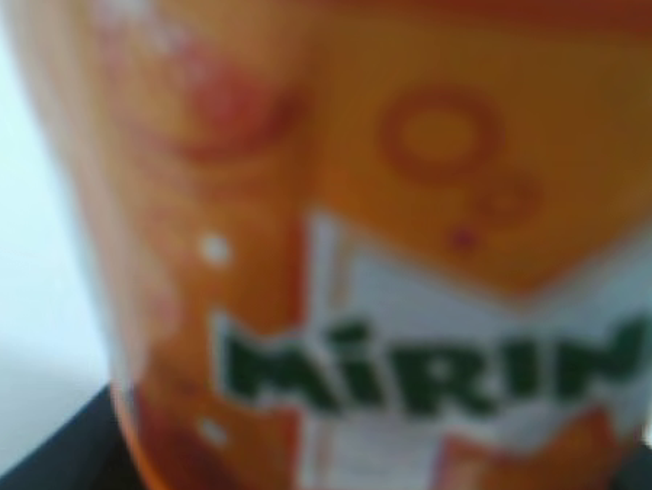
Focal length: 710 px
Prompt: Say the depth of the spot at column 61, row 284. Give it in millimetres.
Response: 199

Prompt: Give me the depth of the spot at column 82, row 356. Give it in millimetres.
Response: 186

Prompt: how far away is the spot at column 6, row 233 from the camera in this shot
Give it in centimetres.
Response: 20.8

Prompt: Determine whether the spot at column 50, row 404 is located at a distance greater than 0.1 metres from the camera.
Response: yes

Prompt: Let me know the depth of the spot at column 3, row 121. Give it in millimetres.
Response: 238

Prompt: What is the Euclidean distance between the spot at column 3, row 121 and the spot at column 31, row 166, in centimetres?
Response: 2.4

